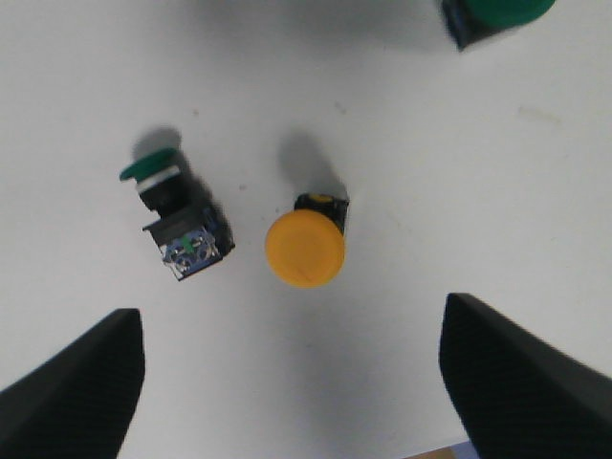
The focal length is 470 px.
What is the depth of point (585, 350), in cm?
27.6
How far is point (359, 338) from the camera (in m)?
0.300
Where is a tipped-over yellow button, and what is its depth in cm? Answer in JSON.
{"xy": [304, 243], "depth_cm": 22.1}
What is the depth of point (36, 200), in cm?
33.4
